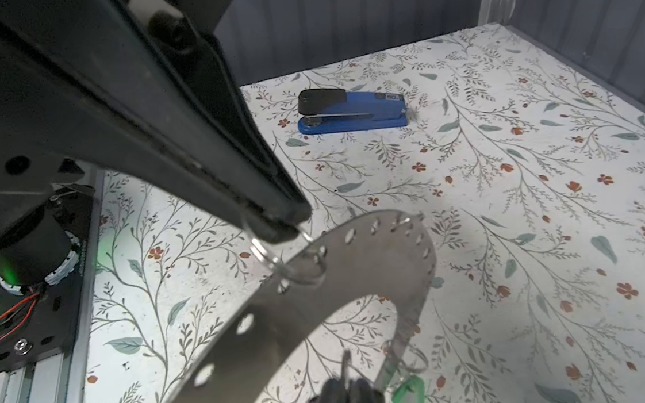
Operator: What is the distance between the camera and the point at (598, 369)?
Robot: Along the camera's viewing axis, the point at (598, 369) is 30.0 centimetres out.
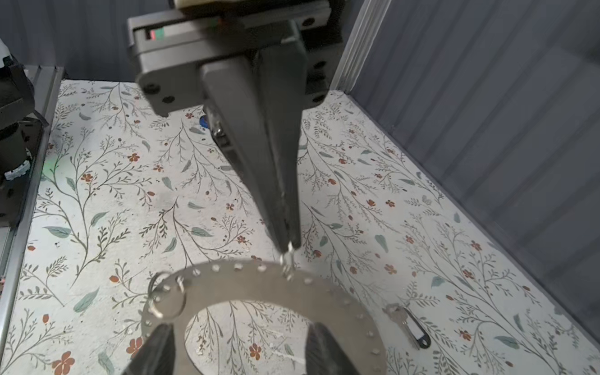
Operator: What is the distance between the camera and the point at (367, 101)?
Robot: Along the camera's viewing axis, the point at (367, 101) is 88.8 centimetres out.
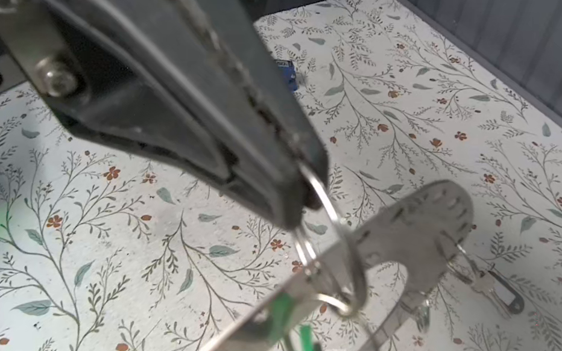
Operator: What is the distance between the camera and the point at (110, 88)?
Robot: Along the camera's viewing axis, the point at (110, 88) is 10.1 centimetres out.
